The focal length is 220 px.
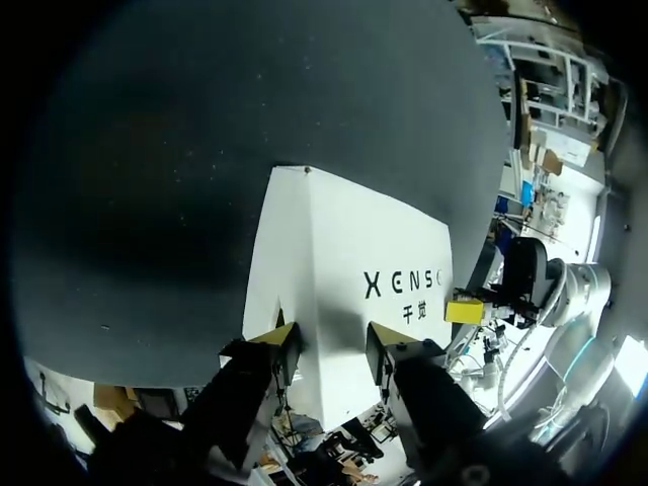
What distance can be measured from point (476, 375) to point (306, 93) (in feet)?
5.129

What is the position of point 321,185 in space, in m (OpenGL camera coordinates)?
(-0.006, 0.034, -0.107)

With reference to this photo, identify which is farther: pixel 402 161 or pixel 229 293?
pixel 402 161

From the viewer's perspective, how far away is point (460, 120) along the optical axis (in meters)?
0.247

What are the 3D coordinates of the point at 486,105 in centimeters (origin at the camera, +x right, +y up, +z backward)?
(34.6, 32.8, -30.1)

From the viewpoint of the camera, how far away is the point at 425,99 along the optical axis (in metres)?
0.188

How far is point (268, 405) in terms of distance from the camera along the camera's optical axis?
57 millimetres

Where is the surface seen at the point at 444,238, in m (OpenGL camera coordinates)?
(0.128, 0.014, -0.221)

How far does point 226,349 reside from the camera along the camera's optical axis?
0.247 ft

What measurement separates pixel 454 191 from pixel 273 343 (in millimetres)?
336

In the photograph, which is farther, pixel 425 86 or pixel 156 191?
pixel 425 86

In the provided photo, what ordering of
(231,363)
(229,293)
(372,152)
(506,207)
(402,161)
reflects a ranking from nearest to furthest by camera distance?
(231,363) → (229,293) → (372,152) → (402,161) → (506,207)

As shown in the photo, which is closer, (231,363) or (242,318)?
(231,363)

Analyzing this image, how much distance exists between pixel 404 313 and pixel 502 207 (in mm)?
4132

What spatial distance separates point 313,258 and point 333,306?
2.7cm

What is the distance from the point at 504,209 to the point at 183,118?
13.963ft

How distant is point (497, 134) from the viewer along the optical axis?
0.391m

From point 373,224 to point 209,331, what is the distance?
0.149 meters

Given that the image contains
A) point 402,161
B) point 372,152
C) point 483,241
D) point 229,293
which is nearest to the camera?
point 229,293

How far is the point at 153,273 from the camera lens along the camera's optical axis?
102 mm

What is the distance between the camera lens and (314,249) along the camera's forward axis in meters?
0.101

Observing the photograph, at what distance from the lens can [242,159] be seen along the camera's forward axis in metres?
0.116

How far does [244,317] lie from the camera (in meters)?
0.154
